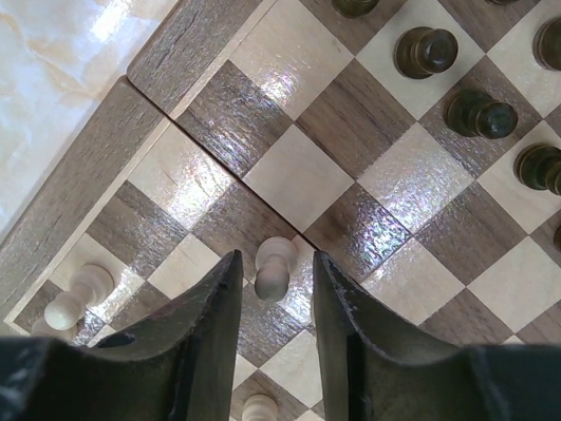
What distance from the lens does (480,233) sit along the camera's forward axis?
0.152 meters

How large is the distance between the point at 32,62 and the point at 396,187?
155mm

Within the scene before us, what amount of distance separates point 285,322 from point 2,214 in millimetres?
141

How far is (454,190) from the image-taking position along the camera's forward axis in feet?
0.484

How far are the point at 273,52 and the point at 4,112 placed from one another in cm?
12.3

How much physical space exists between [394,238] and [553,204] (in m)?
0.058

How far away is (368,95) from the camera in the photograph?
13.9cm

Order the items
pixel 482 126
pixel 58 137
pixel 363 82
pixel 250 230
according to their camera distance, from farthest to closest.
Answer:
pixel 58 137 → pixel 250 230 → pixel 363 82 → pixel 482 126

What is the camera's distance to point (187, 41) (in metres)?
0.138

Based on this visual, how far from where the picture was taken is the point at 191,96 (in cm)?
14.4

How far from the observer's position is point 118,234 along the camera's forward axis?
164 mm

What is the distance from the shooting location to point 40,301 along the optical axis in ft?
0.583

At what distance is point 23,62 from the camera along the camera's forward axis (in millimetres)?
170

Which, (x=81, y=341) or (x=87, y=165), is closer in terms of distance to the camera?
(x=87, y=165)

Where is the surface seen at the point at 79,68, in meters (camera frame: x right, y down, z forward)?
(-0.082, -0.058, 0.169)

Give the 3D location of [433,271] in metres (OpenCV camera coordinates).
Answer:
(0.059, 0.024, 0.158)

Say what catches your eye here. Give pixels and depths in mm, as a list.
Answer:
- board (88, 201): 160 mm
- cream pawn (272, 270): 143 mm
- table (14, 53): 169 mm

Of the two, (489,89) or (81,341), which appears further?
(81,341)
